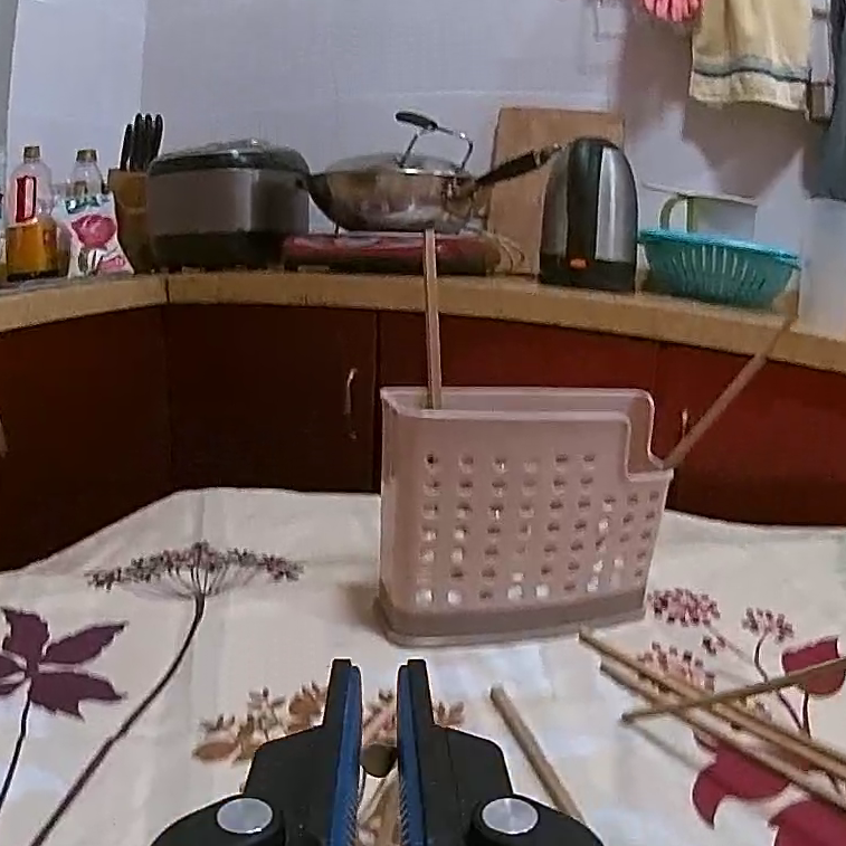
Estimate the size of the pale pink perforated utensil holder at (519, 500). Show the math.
True size: about 15.8 cm
Opposite edges: (525, 388), (525, 637)
Size in pixels = 637 - 388 = 249 px
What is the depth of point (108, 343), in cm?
89.9
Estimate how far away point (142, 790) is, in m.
0.29
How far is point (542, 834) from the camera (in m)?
0.07
